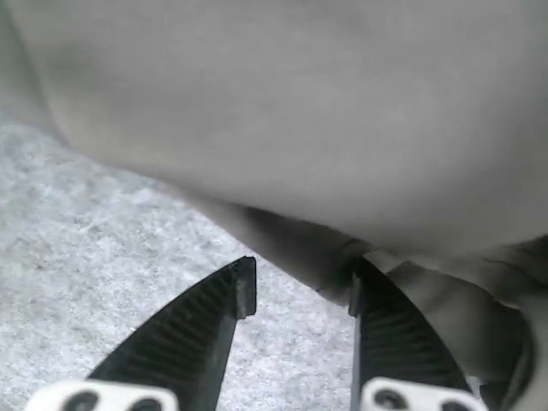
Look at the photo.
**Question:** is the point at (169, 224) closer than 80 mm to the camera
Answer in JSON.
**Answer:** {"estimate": false}

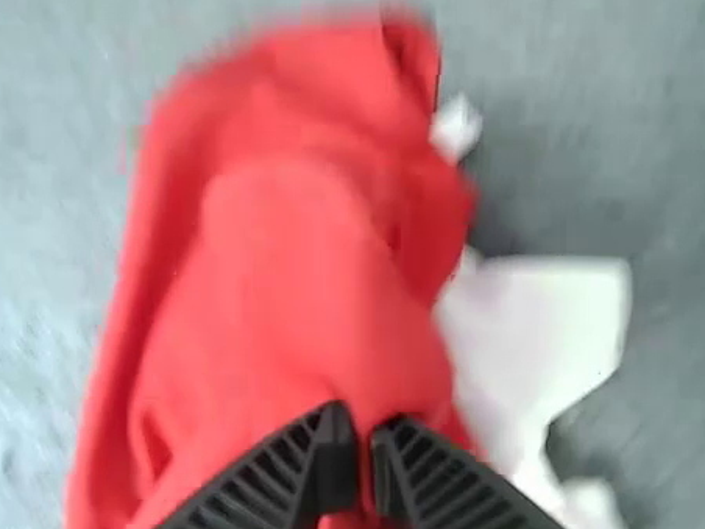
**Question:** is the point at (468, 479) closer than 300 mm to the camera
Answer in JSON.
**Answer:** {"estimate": true}

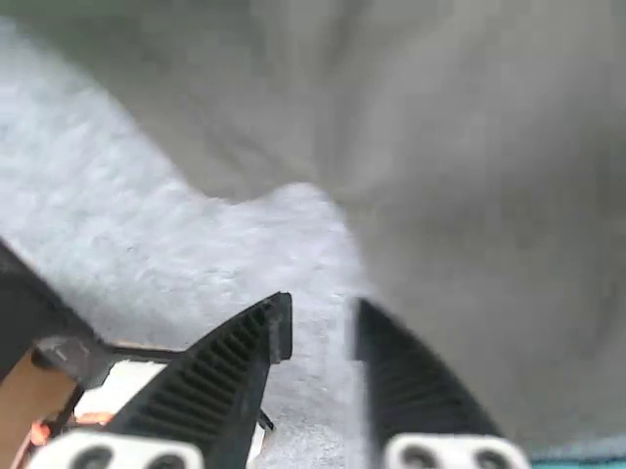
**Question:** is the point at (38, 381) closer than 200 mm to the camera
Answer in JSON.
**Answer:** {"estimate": false}

